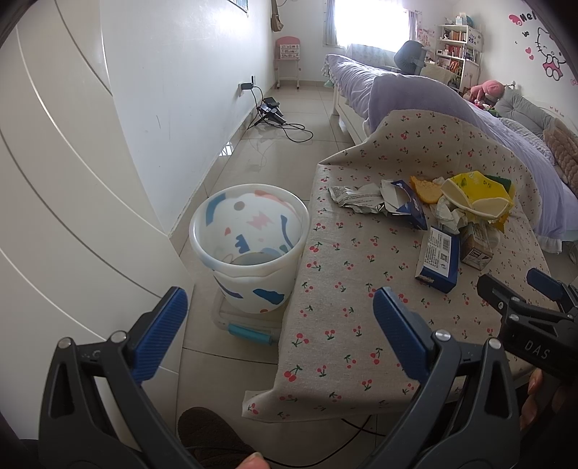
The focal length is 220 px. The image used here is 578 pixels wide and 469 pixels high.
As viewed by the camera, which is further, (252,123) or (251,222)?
(252,123)

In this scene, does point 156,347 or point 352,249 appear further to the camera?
point 352,249

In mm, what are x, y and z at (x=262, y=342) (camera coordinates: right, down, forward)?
(-33, 221, 381)

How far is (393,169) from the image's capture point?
400 mm

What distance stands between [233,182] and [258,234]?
546 mm

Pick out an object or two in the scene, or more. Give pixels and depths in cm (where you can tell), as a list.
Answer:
- white patterned bin (249, 245): 49.6 cm
- white cabinet door (54, 180)

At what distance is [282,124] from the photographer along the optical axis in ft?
4.700

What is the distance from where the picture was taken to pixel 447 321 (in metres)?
0.195

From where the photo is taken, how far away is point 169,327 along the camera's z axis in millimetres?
82

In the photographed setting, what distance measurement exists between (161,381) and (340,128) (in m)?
1.636

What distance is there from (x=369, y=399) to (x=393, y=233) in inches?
8.93

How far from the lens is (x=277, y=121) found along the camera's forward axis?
142.0 centimetres

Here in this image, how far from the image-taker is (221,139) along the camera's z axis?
3.264ft

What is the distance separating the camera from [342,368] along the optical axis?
0.177 m

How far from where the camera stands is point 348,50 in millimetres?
1967

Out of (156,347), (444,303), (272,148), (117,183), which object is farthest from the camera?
(272,148)

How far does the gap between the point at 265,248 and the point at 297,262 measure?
0.198 m

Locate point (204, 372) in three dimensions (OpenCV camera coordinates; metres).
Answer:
(-0.179, 0.345, 0.422)
